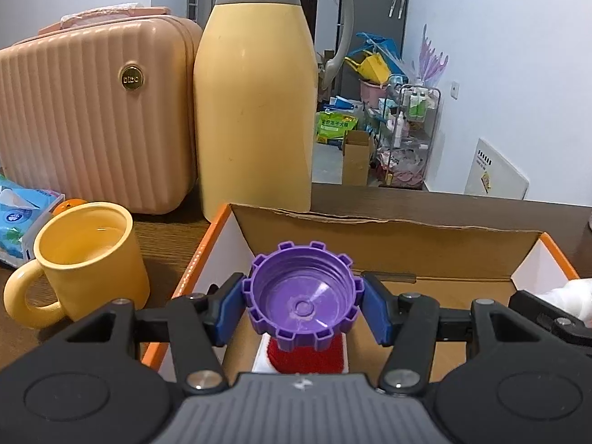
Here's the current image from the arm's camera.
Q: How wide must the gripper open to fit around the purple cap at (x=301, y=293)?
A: 4.8 centimeters
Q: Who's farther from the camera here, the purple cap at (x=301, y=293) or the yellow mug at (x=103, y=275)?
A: the yellow mug
